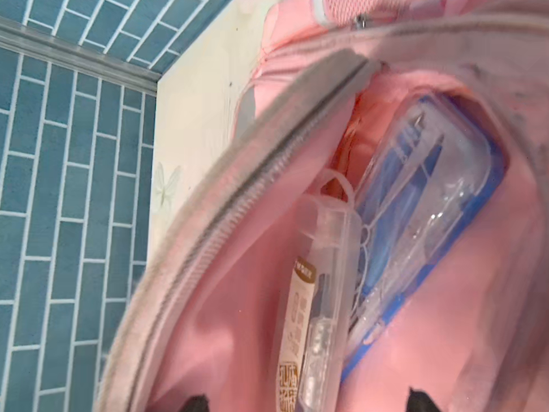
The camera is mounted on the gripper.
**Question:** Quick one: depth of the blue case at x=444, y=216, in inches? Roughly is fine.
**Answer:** Its depth is about 6 inches.

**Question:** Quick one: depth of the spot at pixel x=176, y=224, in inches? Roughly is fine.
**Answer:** The spot at pixel x=176, y=224 sits about 4 inches away.

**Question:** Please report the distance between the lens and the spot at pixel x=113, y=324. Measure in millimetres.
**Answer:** It's roughly 694 millimetres from the lens.

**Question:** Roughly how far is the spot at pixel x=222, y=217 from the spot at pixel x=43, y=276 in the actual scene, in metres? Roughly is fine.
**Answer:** approx 0.66 metres

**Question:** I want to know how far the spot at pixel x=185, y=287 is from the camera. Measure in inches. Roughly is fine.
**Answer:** 4 inches from the camera.

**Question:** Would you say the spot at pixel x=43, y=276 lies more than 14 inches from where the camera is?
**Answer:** Yes.

